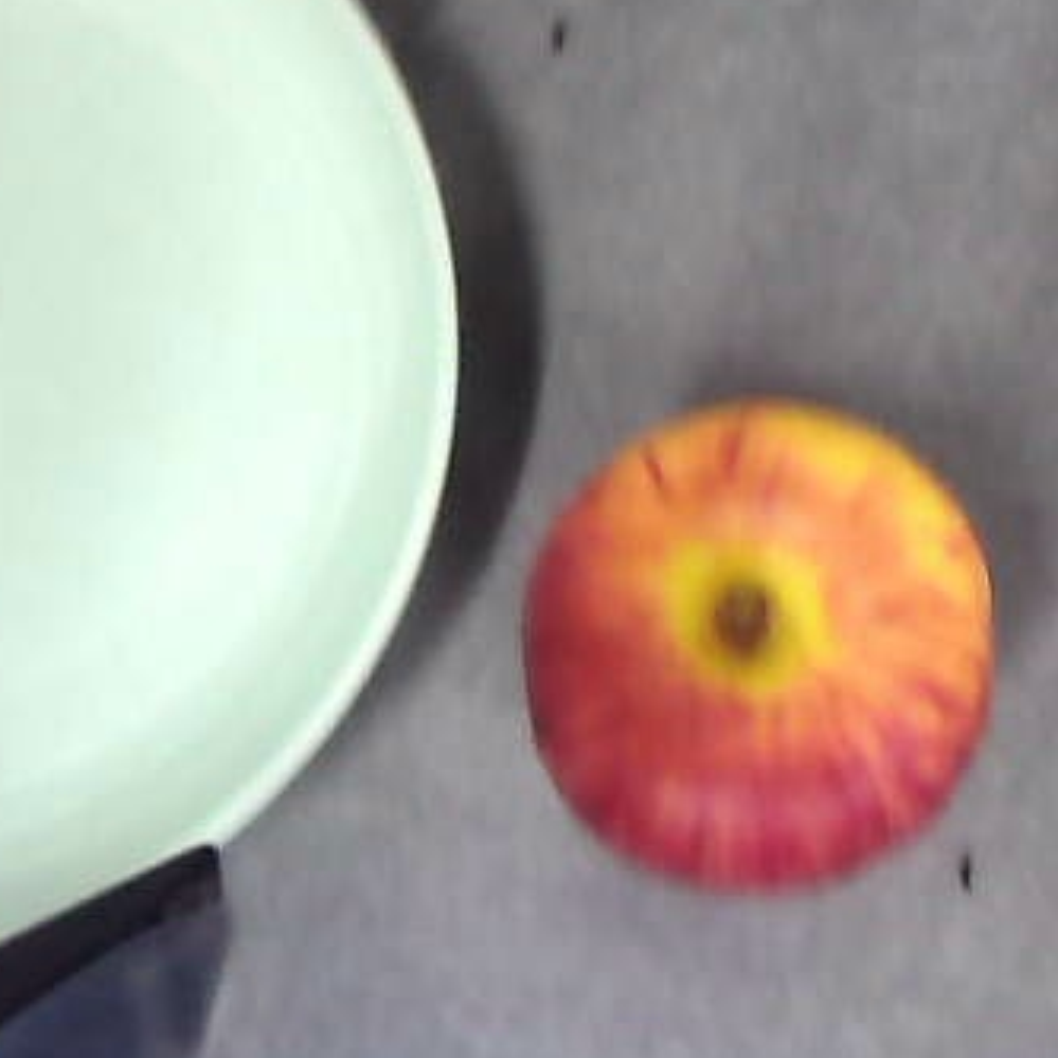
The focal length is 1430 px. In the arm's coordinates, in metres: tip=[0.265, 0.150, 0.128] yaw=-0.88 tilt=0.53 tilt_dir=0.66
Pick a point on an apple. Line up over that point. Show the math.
Apple: at (754, 643)
Going straight down, the gripper lands at: (726, 871)
Error right in the picture: about 0.003 m
Error up in the picture: about 0.031 m
Picture right, in the arm's axes = (cos(yaw), sin(yaw)) = (cos(-0.88), sin(-0.88)) = (0.637, -0.771)
Picture up, in the arm's axes = (-sin(yaw), cos(yaw)) = (0.771, 0.637)
Move = error right * picture right + error up * picture up = 0.003 * (0.637, -0.771) + 0.031 * (0.771, 0.637) = (0.026, 0.017) m
New position = tip + move = (0.265, 0.150) + (0.026, 0.017) = (0.291, 0.167) m
Length of the move = sqrt(0.026^2 + 0.017^2) = 0.031 m
Lined up before the move (within 0.02 m)? 0.031 >= 0.02, so no
